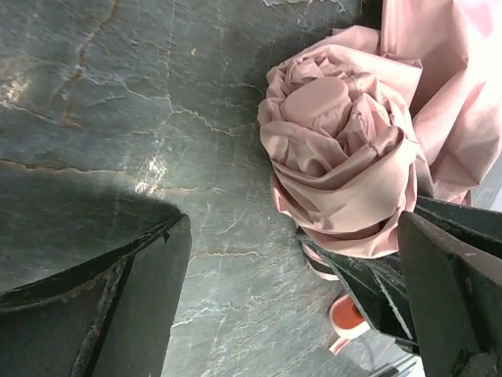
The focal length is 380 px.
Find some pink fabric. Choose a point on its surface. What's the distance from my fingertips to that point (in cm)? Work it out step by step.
Where the fingertips would meet: pixel (292, 225), depth ≈ 14.9 cm
Pink fabric: pixel (469, 55), depth ≈ 16.0 cm
Ahead = object depth - fingertip depth = 16.0 - 14.9 = 1.1 cm
Right of the fingertips ≈ 7.4 cm
Down from the fingertips ≈ -7.0 cm
Straight-line distance = √(ahead² + right² + down²) = √(1.1² + 7.4² + (-7.0)²) = 10.2 cm
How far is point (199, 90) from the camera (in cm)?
13.4
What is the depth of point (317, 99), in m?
0.133
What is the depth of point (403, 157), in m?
0.131
